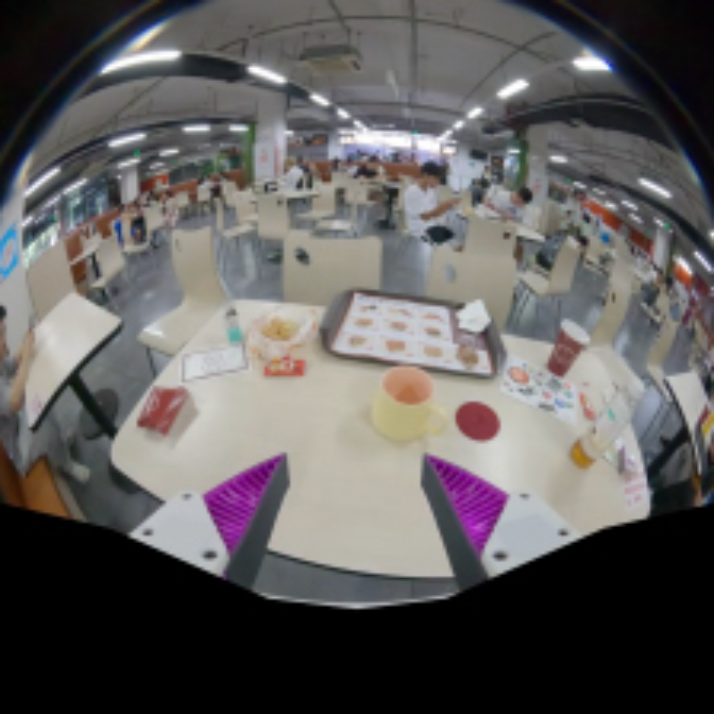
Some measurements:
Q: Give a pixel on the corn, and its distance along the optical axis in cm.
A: No corn in this image.
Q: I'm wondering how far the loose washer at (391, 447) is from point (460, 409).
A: No loose washer visible.
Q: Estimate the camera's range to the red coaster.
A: Around 47 cm.
